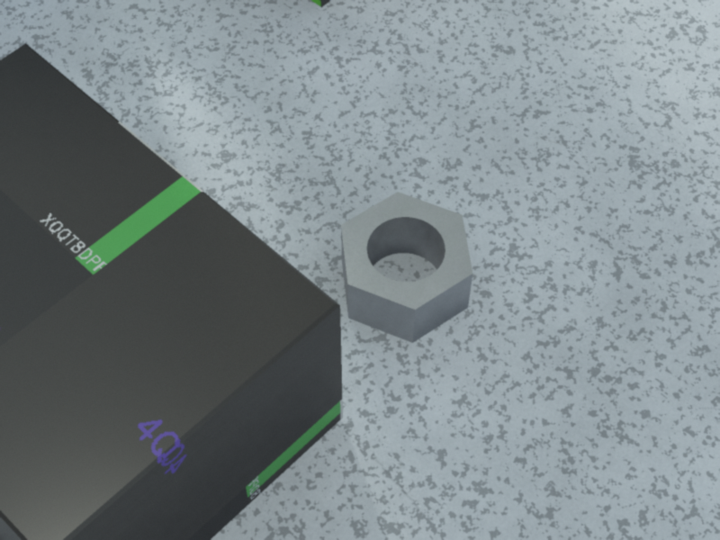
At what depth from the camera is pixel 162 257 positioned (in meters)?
0.277

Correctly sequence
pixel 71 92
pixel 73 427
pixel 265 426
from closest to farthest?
pixel 73 427, pixel 265 426, pixel 71 92

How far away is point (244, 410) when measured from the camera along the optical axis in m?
0.267

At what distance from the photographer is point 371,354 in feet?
1.074

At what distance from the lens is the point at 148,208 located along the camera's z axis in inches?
11.20

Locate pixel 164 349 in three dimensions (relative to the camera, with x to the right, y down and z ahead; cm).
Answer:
(-4.1, 1.7, 26.4)

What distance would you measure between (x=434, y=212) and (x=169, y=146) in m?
0.085

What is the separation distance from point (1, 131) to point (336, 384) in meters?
0.099

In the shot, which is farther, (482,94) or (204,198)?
(482,94)

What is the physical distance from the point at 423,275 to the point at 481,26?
0.095 metres

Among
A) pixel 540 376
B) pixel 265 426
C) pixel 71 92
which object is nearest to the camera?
pixel 265 426

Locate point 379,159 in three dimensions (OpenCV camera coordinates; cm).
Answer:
(0.6, -3.2, 36.3)

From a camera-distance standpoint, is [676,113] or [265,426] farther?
[676,113]

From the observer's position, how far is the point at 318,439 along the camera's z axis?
31.3 centimetres

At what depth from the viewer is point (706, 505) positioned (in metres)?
0.305

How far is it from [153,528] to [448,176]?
0.460ft

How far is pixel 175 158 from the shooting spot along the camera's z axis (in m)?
0.363

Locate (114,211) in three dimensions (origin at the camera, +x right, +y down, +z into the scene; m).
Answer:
(-0.055, -0.013, 0.284)

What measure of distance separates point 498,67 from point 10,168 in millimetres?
158

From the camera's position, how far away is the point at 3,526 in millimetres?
256

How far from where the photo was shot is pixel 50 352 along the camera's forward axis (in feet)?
0.866

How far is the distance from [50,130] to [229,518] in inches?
3.99

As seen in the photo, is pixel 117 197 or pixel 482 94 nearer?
pixel 117 197
